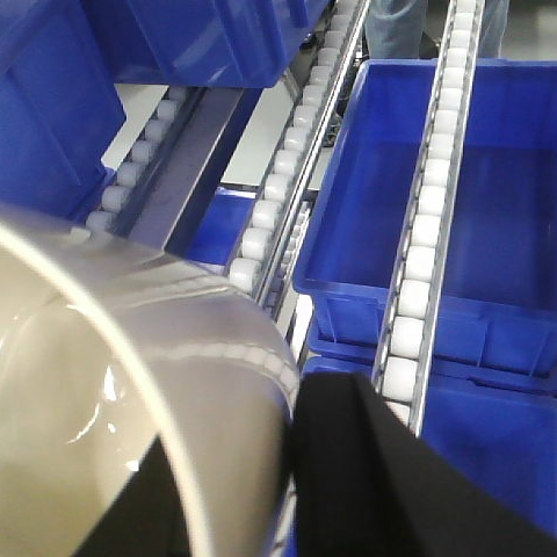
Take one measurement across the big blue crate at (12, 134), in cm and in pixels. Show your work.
Physical span ≈ 14.7 cm
Endpoints: (12, 23), (12, 202)
Span in the image = 202 − 23 = 179 px
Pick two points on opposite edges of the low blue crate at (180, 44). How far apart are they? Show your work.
Physical span ≈ 20.7 cm
Endpoints: (101, 44), (299, 44)
Span in the image = 299 − 101 = 198 px
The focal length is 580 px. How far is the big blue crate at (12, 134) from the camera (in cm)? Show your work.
Distance from the camera = focal length × physical span ÷ span in the image = 580 × 14.7 ÷ 179 = 47.6 cm
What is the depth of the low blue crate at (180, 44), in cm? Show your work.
Distance from the camera = focal length × physical span ÷ span in the image = 580 × 20.7 ÷ 198 = 60.6 cm
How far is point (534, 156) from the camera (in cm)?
95.6
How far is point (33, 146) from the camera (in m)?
0.522
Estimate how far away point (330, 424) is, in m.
0.099
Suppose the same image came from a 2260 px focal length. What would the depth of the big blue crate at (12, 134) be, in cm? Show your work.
Distance from the camera = focal length × physical span ÷ span in the image = 2260 × 14.7 ÷ 179 = 185.6 cm
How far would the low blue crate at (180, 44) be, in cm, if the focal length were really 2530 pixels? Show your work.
Distance from the camera = focal length × physical span ÷ span in the image = 2530 × 20.7 ÷ 198 = 264.5 cm
